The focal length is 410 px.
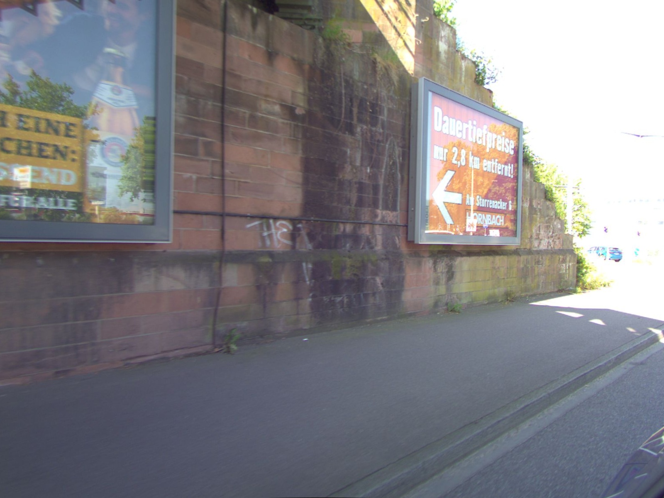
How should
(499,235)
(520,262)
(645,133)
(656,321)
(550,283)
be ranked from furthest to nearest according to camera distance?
1. (499,235)
2. (645,133)
3. (550,283)
4. (520,262)
5. (656,321)

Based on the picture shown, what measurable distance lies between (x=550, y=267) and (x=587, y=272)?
8.68 ft

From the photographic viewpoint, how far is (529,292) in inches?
416

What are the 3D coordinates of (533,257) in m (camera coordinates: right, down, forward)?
(5.65, 0.20, 10.62)

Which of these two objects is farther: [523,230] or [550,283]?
[550,283]

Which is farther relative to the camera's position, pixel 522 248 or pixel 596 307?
pixel 522 248

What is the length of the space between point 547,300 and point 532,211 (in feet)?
6.93

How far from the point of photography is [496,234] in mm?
54919

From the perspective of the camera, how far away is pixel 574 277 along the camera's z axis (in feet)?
39.3

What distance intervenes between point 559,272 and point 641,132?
29449 millimetres

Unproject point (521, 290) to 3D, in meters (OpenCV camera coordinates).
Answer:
(4.84, 0.93, 9.65)

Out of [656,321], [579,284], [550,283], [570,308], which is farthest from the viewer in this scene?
[579,284]

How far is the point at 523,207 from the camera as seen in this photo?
9.80m

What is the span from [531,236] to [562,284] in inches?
105

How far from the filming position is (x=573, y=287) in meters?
12.4

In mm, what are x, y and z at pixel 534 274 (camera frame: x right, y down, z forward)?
(5649, 642, 10615)

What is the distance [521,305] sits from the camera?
29.4 ft

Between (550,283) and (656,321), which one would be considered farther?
(550,283)

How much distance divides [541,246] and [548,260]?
40 centimetres

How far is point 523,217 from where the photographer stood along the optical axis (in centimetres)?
978

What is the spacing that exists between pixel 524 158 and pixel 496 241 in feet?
160

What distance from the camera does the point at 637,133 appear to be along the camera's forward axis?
32.2 meters

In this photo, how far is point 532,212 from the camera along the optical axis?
10114 mm
